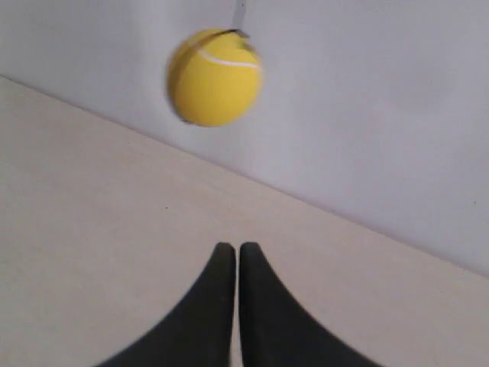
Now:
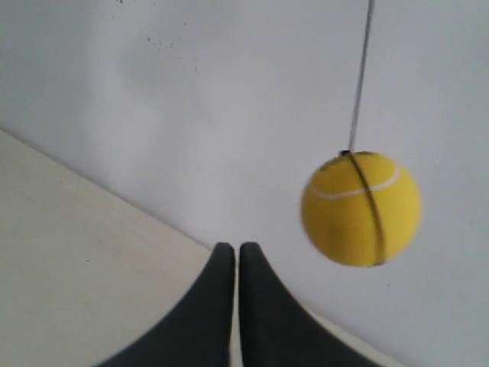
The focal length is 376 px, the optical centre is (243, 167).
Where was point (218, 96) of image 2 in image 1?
[270, 31]
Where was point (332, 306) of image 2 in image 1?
[413, 232]
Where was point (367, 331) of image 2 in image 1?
[453, 254]
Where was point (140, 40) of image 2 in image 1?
out of view
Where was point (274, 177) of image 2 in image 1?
[338, 106]
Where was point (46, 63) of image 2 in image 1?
[98, 30]
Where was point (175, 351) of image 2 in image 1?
on the gripper
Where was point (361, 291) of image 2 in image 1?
[444, 214]
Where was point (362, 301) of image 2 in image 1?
[446, 224]
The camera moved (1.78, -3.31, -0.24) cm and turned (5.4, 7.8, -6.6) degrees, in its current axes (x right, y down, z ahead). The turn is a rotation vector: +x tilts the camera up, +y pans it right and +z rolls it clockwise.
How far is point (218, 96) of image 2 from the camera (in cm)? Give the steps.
Same point in image 1: (270, 31)
Lens distortion: small
Without the rotation = (270, 31) rotated by (-5.4, -7.8, 6.6) degrees = (232, 71)
Parallax in y = 71 − 96 = -25 px
Pixels from centre = 71 − 167 = -96 px
Depth = (focal length × move down − pixels from centre × move ahead) ÷ parallax = (376 × (-3.31) − (-96) × (-0.24)) ÷ (-25) = (-1244.56 − 23.04) ÷ (-25) = -1267.6 ÷ (-25) = 50.7 cm
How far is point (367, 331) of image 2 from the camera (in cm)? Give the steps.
Same point in image 1: (453, 254)
Lens distortion: small
Without the rotation = (453, 254) rotated by (-5.4, -7.8, 6.6) degrees = (382, 306)
Parallax in y = 306 − 331 = -25 px
Pixels from centre = 306 − 167 = 139 px
Depth = (focal length × move down − pixels from centre × move ahead) ÷ parallax = (376 × (-3.31) − 139 × (-0.24)) ÷ (-25) = (-1244.56 − (-33.36)) ÷ (-25) = -1211.2 ÷ (-25) = 48.4 cm
